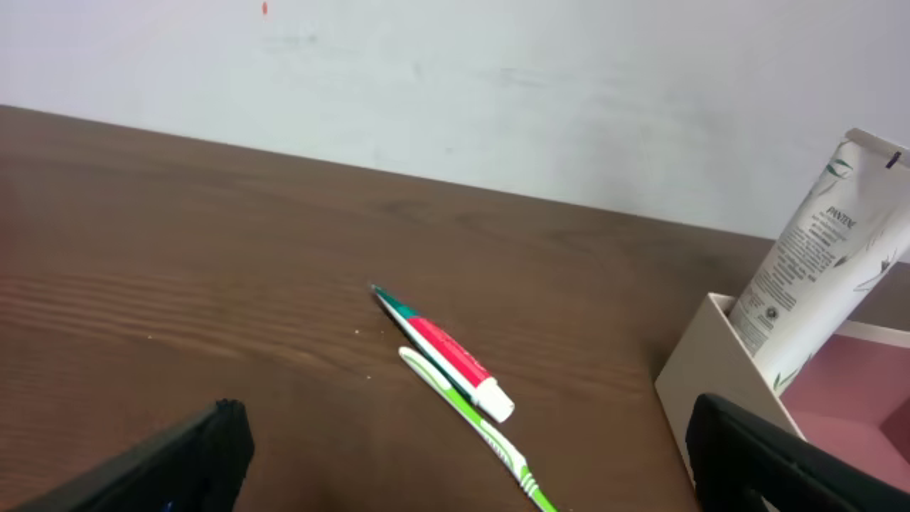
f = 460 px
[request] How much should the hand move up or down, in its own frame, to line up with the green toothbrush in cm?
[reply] down by 15.7 cm
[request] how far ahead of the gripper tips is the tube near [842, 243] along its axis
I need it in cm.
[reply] 15.5 cm
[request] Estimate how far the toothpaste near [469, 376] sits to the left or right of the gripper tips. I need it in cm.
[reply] right by 0.8 cm
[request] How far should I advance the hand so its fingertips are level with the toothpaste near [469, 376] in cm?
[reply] 17.3 cm
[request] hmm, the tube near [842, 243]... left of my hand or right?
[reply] right
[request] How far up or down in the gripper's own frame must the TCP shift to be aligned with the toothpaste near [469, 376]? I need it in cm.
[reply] down by 13.6 cm
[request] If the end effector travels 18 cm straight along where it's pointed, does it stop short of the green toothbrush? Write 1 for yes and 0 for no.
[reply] 0
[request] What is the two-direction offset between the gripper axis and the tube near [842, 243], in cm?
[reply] right by 20.8 cm; down by 3.0 cm
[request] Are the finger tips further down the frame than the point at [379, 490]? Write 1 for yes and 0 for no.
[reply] 0
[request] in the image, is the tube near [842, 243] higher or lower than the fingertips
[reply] higher
